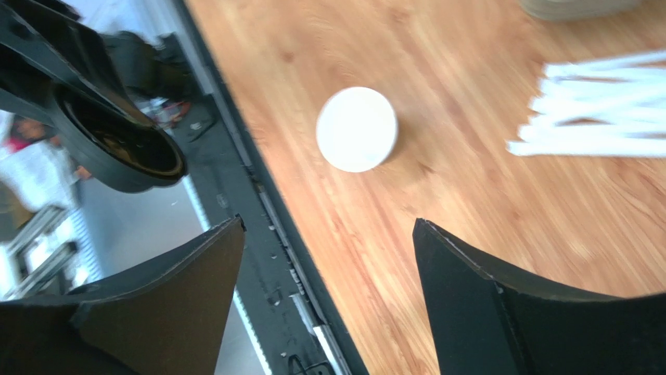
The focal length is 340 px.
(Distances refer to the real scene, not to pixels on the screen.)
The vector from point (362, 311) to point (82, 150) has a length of 37.5 cm.
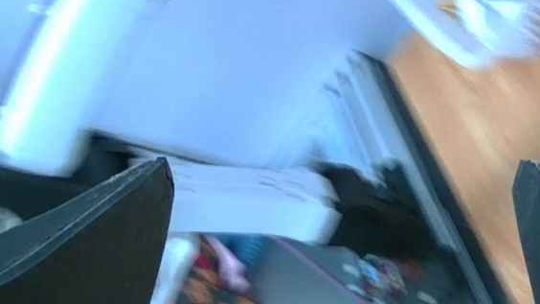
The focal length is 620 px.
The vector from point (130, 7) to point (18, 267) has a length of 37.5 cm.
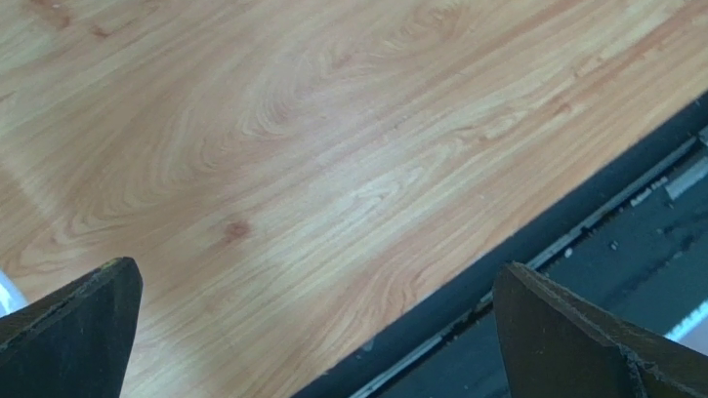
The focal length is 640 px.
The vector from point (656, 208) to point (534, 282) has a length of 44.6 cm.
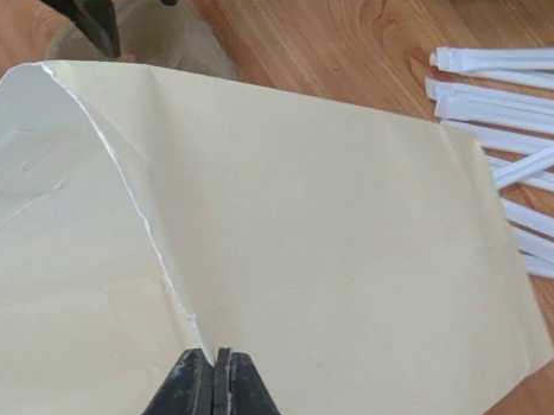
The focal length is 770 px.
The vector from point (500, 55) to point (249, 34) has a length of 16.5 cm.
